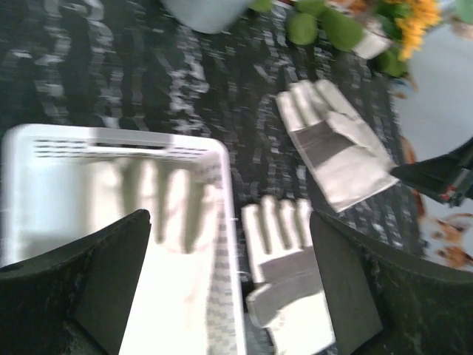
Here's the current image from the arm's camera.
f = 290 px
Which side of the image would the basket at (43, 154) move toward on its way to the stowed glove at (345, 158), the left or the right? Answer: right
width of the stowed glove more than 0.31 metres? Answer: nope
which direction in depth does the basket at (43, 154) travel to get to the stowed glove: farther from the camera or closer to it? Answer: farther
